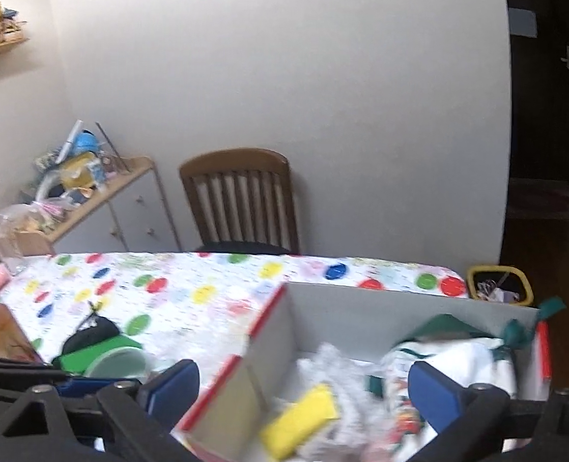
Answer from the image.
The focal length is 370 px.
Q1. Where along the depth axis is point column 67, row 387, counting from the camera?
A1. 20.6 centimeters

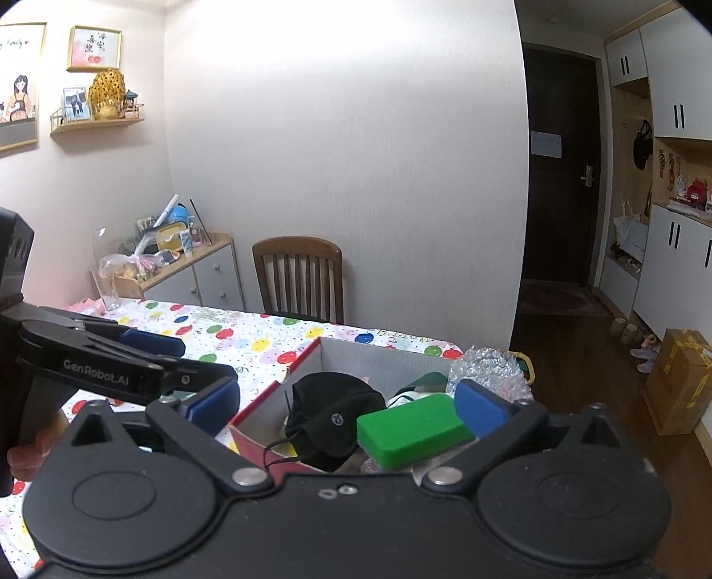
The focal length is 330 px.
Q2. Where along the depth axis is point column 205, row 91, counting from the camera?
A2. 120.9 centimeters

